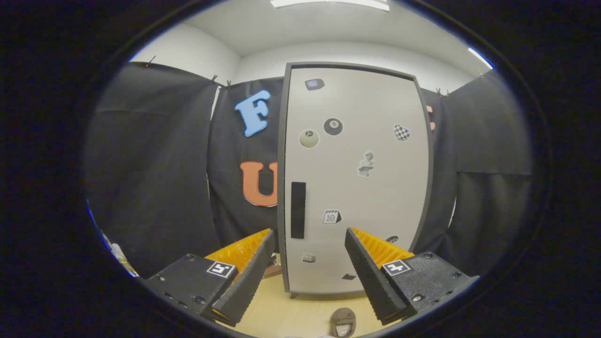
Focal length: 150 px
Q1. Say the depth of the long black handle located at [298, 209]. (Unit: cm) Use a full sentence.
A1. The camera is separated from the long black handle located at [298, 209] by 33.9 centimetres.

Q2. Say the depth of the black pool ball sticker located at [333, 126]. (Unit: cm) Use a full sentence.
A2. The camera is separated from the black pool ball sticker located at [333, 126] by 32.5 centimetres.

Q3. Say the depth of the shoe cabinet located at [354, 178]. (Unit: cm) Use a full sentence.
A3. The camera is separated from the shoe cabinet located at [354, 178] by 32.7 centimetres.

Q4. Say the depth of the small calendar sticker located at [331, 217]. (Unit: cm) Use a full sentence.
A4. The camera is separated from the small calendar sticker located at [331, 217] by 33.9 centimetres.

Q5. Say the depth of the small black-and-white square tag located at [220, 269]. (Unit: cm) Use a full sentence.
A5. The camera is separated from the small black-and-white square tag located at [220, 269] by 6.0 centimetres.

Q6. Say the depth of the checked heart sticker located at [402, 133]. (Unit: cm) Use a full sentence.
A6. The camera is separated from the checked heart sticker located at [402, 133] by 30.8 centimetres.

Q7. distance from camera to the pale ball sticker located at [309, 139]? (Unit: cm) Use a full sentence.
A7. The pale ball sticker located at [309, 139] lies at roughly 33.1 centimetres from the camera.

